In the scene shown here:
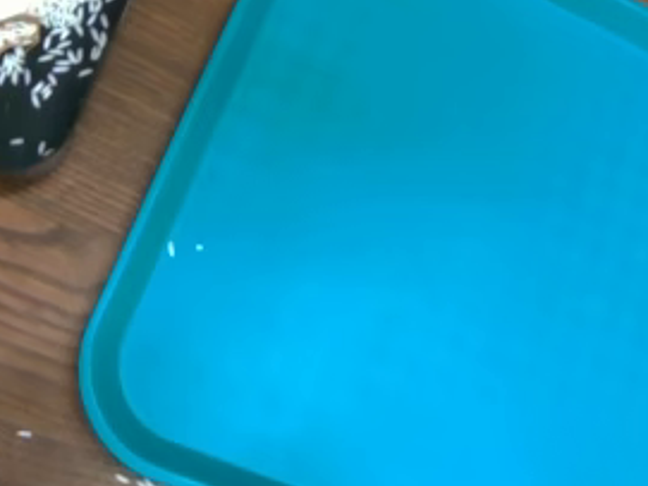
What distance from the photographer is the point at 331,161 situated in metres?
0.36

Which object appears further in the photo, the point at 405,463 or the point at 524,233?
the point at 524,233

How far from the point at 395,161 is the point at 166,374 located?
141 millimetres

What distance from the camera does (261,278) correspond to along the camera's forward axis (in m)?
0.34

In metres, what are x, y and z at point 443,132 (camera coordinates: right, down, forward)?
(0.058, -0.053, 0.375)

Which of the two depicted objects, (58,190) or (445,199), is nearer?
(58,190)

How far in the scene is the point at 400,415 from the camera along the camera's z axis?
13.51 inches

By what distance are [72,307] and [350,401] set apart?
0.12 m

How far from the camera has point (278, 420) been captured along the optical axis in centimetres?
33.1

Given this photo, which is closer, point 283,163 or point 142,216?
point 142,216

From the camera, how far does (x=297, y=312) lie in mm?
342

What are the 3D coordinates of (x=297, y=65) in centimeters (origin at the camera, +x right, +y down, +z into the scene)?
(-1.2, -8.3, 36.5)

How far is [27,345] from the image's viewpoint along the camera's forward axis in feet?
1.04

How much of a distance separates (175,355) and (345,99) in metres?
0.14

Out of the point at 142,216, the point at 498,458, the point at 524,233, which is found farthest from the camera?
the point at 524,233

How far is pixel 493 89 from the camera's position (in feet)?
1.26

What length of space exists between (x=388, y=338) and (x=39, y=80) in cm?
18.8

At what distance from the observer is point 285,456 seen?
0.33 meters

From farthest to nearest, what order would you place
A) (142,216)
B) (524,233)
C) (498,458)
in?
(524,233) > (498,458) > (142,216)

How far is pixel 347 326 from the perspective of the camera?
34.6 centimetres

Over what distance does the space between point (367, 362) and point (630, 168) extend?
174 millimetres

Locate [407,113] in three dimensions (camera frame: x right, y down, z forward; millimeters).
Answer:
(41, -62, 372)
